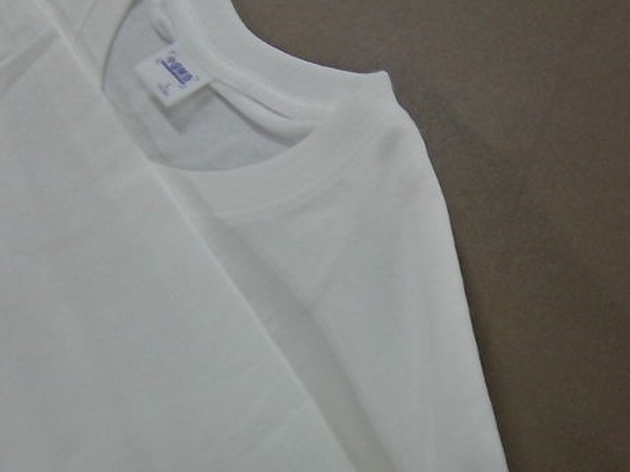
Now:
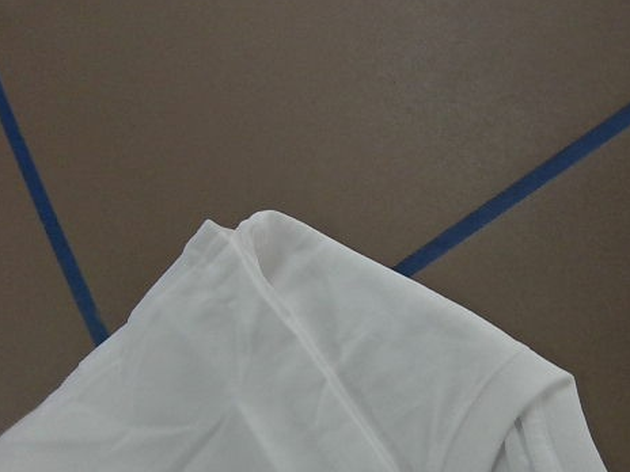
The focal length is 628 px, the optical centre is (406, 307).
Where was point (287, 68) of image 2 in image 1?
out of view
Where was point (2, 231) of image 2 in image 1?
out of view
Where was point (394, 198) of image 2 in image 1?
out of view
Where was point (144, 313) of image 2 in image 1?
out of view
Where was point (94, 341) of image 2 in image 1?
out of view
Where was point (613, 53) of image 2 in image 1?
out of view
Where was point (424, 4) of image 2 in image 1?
out of view
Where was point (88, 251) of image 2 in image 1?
out of view
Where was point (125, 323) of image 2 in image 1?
out of view
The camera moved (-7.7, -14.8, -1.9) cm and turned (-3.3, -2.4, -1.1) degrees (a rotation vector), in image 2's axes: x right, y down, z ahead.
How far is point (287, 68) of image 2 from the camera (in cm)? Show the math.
In image 1: out of view, so can't triangulate
Depth by eye ~ 37.4 cm
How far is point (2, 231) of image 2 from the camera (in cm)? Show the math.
In image 1: out of view, so can't triangulate
Depth by eye ~ 38.9 cm
